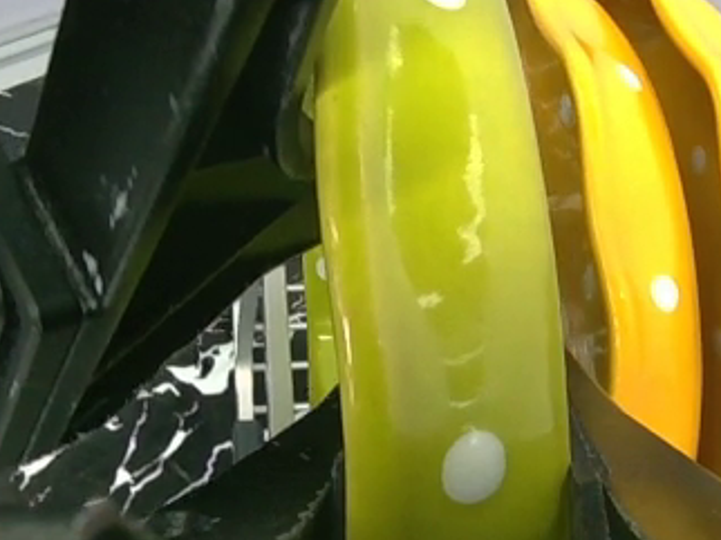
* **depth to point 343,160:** 8.9 cm
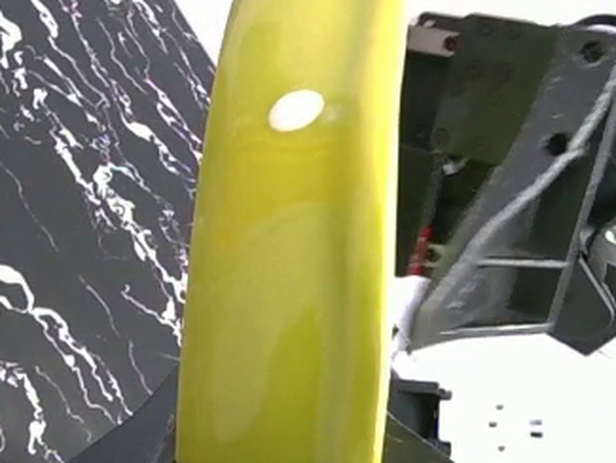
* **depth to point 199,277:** 8.7 cm
